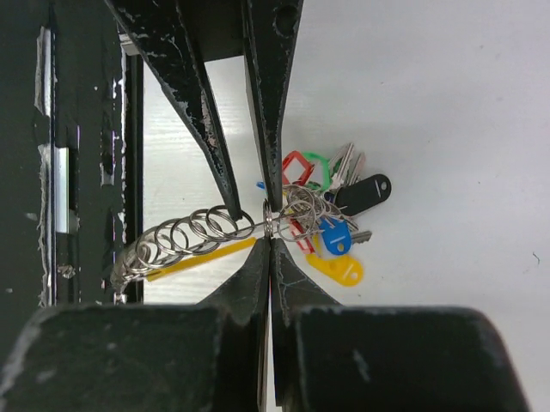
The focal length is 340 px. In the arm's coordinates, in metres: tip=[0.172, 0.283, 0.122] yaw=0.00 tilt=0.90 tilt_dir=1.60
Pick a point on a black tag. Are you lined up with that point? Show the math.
Black tag: pixel (369, 192)
Spot straight below the gripper: (277, 230)
Error right in the picture ≈ 0.069 m
Error up in the picture ≈ 0.028 m
Picture right, in the arm's axes = (cos(yaw), sin(yaw)) = (cos(0.00), sin(0.00)) = (1.000, 0.000)
Picture up, in the arm's axes = (-sin(yaw), cos(yaw)) = (0.000, 1.000)
Move = error right * picture right + error up * picture up = 0.069 * (1.000, 0.000) + 0.028 * (0.000, 1.000) = (0.069, 0.028) m
New position = tip + move = (0.172, 0.283) + (0.069, 0.028) = (0.241, 0.311) m
Length of the move = sqrt(0.069^2 + 0.028^2) = 0.074 m
Lined up (within 0.02 m)? 0.074 >= 0.02, so no
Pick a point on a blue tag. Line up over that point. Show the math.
Blue tag: pixel (337, 238)
Spot straight below the gripper: (277, 230)
Error right in the picture ≈ 0.045 m
Error up in the picture ≈ -0.005 m
Picture right, in the arm's axes = (cos(yaw), sin(yaw)) = (cos(0.00), sin(0.00)) = (1.000, 0.000)
Picture up, in the arm's axes = (-sin(yaw), cos(yaw)) = (0.000, 1.000)
Move = error right * picture right + error up * picture up = 0.045 * (1.000, 0.000) + (-0.005) * (0.000, 1.000) = (0.045, -0.005) m
New position = tip + move = (0.172, 0.283) + (0.045, -0.005) = (0.217, 0.278) m
Length of the move = sqrt(0.045^2 + (-0.005)^2) = 0.045 m
Lined up already (within 0.02 m)? 0.045 >= 0.02, so no
